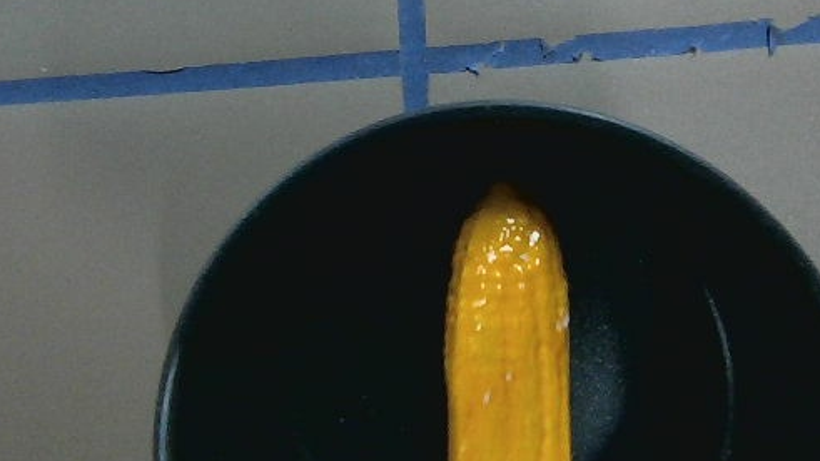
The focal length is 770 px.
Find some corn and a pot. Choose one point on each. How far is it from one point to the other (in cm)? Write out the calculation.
Corn: pixel (508, 379), depth ~ 22.0 cm
Pot: pixel (296, 398), depth ~ 27.0 cm
Difference in the image plane ~ 7.2 cm
Depth difference = 27.0 - 22.0 = 5.0 cm
Total distance = sqrt(difference in the image plane**2 + depth difference**2) = sqrt(7.2**2 + 5.0**2) = 8.8 cm
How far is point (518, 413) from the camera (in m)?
0.217
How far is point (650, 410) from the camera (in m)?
0.263
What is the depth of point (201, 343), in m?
0.215
